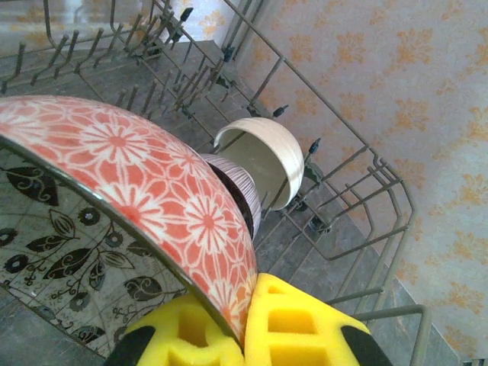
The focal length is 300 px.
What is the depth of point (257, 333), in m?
0.061
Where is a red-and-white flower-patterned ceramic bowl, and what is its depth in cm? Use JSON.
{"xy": [124, 164], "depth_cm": 6.2}
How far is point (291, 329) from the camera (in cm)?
7.3
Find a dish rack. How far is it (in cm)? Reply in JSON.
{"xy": [156, 36], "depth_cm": 47.7}
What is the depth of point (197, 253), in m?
0.062
